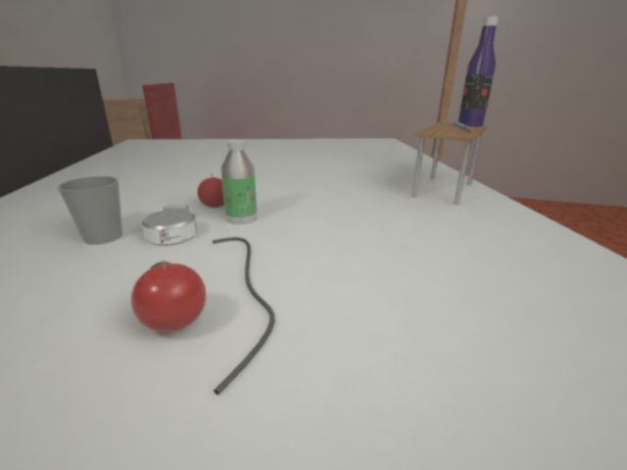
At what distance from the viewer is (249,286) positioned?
45.3 cm

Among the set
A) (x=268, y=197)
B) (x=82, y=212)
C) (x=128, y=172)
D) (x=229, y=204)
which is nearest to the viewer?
(x=82, y=212)

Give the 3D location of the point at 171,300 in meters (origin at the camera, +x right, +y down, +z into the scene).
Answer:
(-0.141, 0.065, 0.346)

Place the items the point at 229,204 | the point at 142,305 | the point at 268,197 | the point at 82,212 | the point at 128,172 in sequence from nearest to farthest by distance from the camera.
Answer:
the point at 142,305 < the point at 82,212 < the point at 229,204 < the point at 268,197 < the point at 128,172

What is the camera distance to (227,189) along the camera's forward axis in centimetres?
62.8

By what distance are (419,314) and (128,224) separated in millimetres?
536

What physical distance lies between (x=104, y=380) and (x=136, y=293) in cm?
8.2

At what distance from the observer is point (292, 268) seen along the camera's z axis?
0.508 metres

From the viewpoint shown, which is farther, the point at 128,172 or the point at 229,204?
the point at 128,172

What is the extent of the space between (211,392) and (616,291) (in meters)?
0.525

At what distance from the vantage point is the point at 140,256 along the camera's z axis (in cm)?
53.7

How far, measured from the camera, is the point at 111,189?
549 mm

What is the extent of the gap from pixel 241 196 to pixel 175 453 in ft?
1.441

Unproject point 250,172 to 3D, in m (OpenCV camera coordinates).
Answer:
(-0.113, -0.112, 0.625)

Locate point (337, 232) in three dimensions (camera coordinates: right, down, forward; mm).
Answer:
(43, -4, 627)

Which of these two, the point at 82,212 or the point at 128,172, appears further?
the point at 128,172

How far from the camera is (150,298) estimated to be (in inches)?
13.49

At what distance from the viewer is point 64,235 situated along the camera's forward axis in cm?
60.0

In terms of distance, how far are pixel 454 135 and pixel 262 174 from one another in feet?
1.672

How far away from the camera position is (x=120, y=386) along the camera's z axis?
0.314 meters

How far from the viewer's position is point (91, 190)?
52.5cm

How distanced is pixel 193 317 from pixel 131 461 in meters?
0.138
